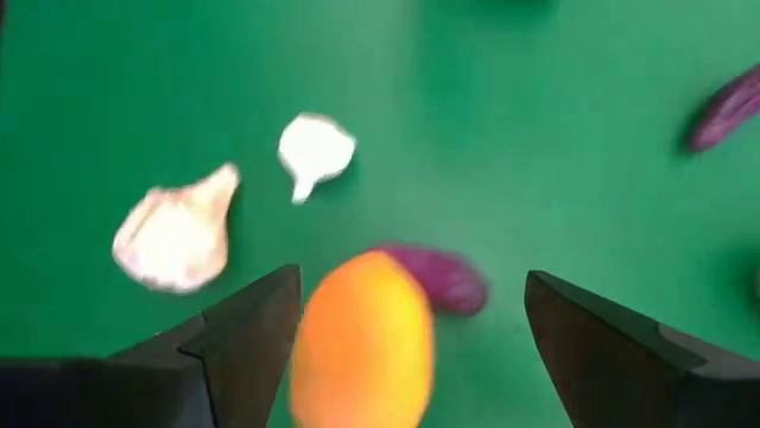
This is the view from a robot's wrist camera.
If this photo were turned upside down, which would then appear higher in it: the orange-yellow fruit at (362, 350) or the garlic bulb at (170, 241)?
The orange-yellow fruit
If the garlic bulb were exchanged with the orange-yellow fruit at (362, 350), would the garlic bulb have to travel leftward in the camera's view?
No
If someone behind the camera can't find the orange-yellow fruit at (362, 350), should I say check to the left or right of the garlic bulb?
Right
